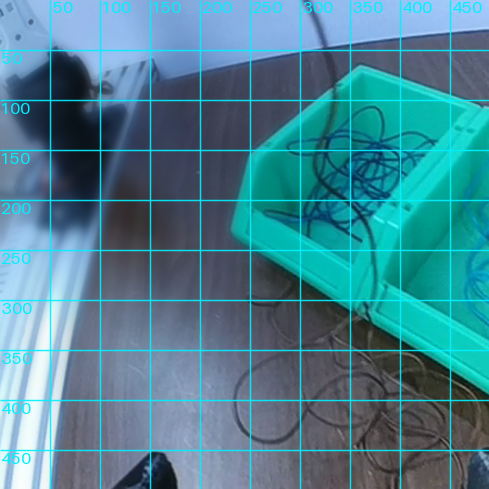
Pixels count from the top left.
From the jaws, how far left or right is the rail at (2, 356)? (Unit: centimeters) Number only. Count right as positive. -28.3
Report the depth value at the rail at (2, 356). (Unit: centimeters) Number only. 35.0
